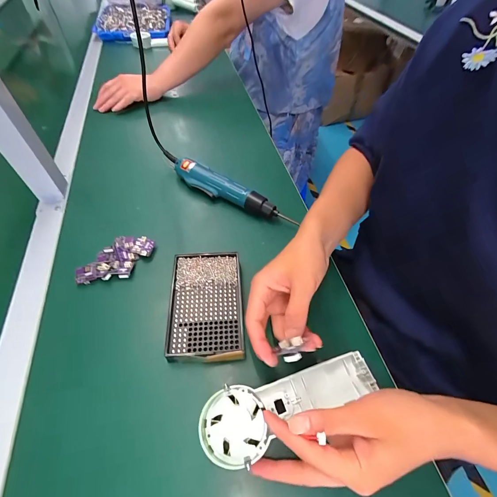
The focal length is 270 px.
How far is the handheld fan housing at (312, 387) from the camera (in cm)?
26.6
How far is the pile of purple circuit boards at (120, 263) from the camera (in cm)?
37.3
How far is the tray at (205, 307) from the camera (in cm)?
33.6
